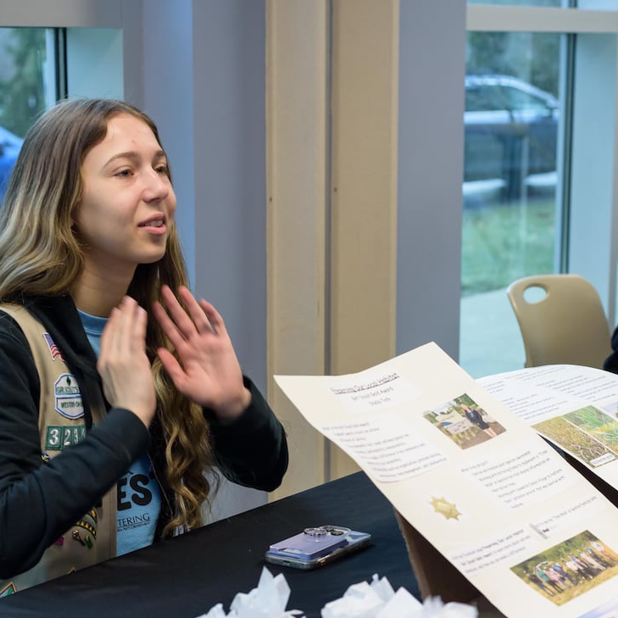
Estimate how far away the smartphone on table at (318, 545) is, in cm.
155.7
